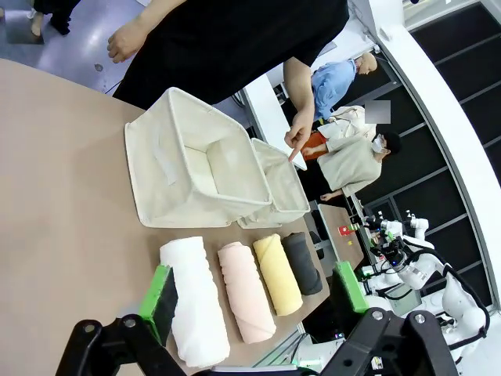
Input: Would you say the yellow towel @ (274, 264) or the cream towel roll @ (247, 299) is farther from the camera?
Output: the yellow towel
